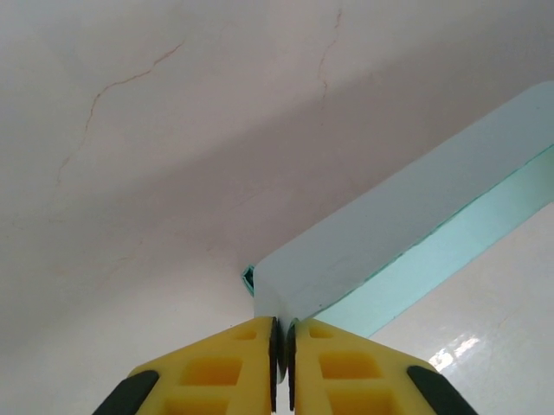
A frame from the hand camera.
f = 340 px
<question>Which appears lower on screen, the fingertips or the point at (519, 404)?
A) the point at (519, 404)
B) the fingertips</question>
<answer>A) the point at (519, 404)</answer>
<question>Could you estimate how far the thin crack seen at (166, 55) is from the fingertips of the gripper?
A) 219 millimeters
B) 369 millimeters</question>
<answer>A) 219 millimeters</answer>
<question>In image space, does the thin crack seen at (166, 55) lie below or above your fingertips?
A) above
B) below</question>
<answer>A) above</answer>
